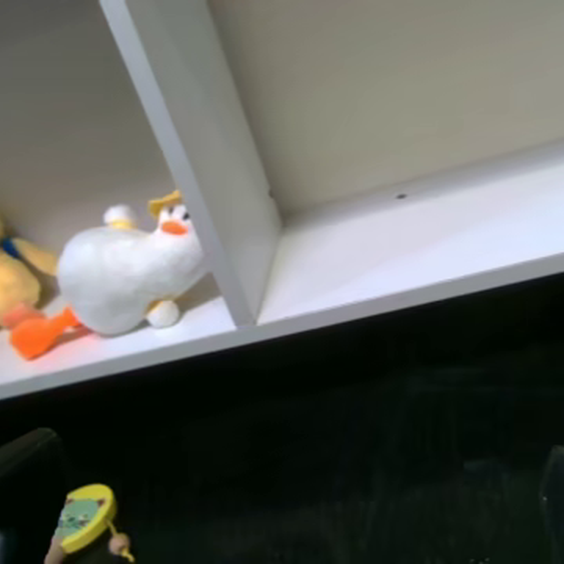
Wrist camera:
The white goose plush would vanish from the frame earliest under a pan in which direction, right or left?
right
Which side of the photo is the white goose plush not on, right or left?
right
